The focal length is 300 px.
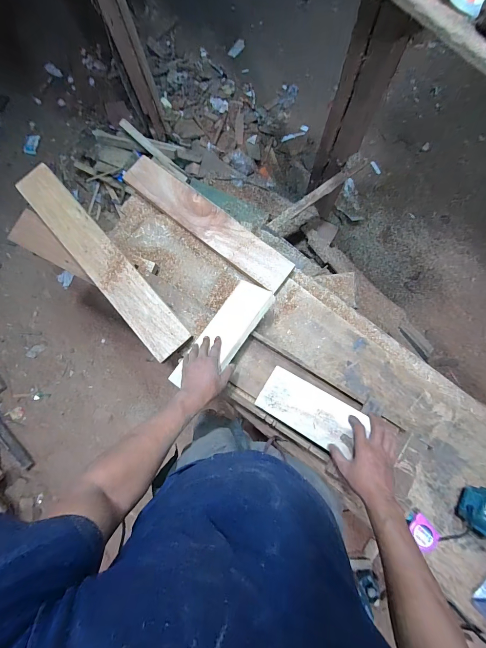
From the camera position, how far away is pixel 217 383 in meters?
0.626

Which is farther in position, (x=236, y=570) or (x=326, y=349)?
(x=326, y=349)

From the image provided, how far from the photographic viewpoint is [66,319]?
1559mm

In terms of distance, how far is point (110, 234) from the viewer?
929mm

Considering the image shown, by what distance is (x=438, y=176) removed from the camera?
5.916ft

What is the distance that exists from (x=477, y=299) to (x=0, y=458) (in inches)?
100.93

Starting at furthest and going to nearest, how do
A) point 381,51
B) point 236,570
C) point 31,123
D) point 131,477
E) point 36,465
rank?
1. point 31,123
2. point 36,465
3. point 381,51
4. point 131,477
5. point 236,570

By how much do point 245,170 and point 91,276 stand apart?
1064 mm

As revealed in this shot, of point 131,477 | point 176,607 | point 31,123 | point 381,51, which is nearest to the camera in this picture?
point 176,607

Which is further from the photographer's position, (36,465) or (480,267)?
(480,267)

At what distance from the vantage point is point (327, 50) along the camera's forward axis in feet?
6.142

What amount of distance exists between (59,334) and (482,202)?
246.5 centimetres

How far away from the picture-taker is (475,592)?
0.680 metres

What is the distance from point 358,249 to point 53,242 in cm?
150.7

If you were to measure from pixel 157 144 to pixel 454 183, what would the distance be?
171.3cm

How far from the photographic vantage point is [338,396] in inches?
27.53

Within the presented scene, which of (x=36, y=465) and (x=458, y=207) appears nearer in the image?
(x=36, y=465)

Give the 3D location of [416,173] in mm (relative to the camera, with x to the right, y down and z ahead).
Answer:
(1083, -934, 1837)

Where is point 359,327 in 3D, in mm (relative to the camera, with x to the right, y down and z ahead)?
(325, 10, 820)

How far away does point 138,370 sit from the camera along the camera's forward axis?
4.728ft

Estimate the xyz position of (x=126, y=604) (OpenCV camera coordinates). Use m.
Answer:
(-0.077, 0.187, 0.196)

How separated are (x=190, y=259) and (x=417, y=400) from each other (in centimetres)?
73.8

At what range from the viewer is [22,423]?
1.438 m
